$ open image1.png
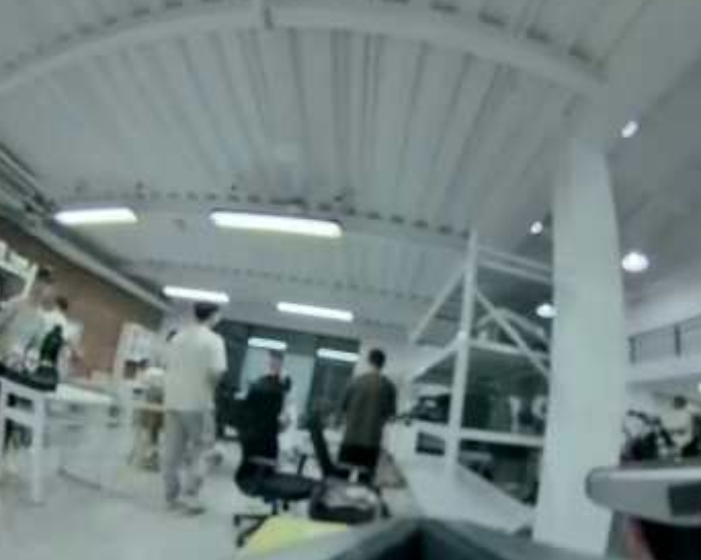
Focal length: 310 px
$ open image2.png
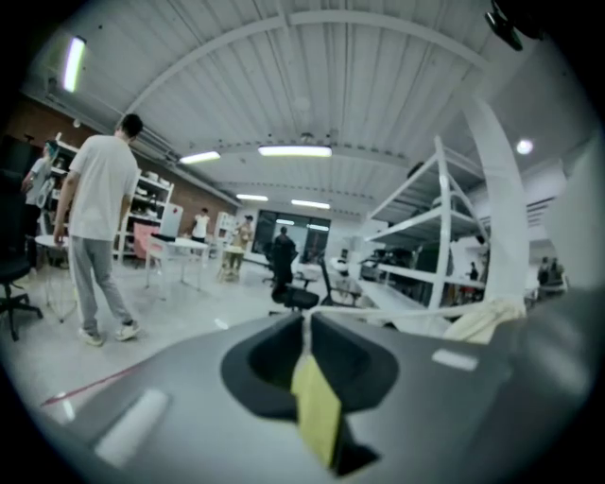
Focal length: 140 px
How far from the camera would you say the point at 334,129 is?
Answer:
The distance between the lens and the point at 334,129 is 1.8 m.
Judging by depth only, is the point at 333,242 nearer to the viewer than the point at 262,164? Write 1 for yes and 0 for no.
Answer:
0
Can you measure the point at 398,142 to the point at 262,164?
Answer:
The point at 398,142 and the point at 262,164 sit about 3.0 m from each other.
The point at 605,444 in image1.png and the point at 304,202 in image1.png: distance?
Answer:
Straight-line distance, the point at 605,444 in image1.png to the point at 304,202 in image1.png: 2.5 m.
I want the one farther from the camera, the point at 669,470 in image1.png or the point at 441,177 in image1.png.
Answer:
Of the point at 669,470 in image1.png and the point at 441,177 in image1.png, the one farther from the camera is the point at 441,177 in image1.png.
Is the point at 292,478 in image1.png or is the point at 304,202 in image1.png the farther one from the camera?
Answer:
Seen from the camera, of the point at 292,478 in image1.png and the point at 304,202 in image1.png the further one is the point at 304,202 in image1.png.
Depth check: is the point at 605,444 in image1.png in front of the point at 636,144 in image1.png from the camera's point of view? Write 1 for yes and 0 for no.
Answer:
1
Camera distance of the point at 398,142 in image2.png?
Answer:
Relative to the camera, the point at 398,142 in image2.png sits at a depth of 1.7 m.
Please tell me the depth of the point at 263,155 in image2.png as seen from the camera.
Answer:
The distance from the camera to the point at 263,155 in image2.png comes out to 2.8 m.
